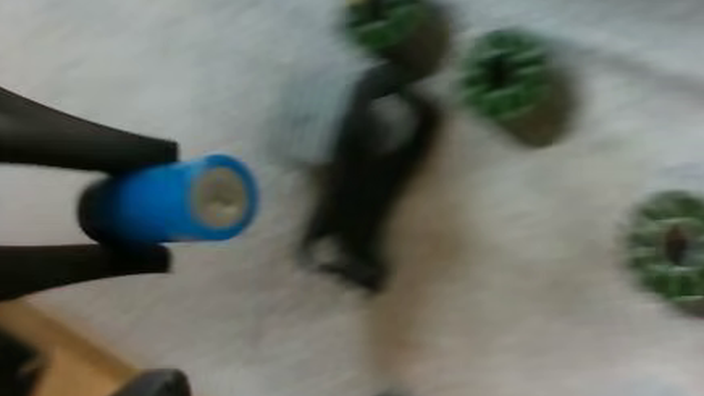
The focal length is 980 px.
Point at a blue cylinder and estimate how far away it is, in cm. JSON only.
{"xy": [202, 199], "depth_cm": 20.1}
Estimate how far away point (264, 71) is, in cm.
48.8
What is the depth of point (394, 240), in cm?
42.7
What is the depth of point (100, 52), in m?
0.546
